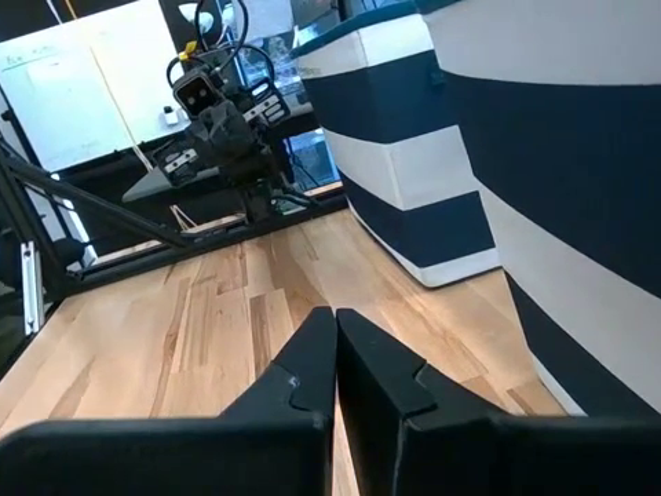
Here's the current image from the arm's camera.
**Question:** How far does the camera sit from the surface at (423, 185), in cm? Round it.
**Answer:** I'd estimate 40 cm.

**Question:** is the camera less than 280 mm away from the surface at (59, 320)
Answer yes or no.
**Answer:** no

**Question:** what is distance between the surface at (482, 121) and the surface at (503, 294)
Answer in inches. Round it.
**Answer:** Best guess: 10 in.

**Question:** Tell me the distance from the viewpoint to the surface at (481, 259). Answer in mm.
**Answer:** Estimated at 452 mm.

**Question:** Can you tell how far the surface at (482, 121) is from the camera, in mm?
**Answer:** 213 mm from the camera.

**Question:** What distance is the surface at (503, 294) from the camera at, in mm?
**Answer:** Its depth is about 421 mm.

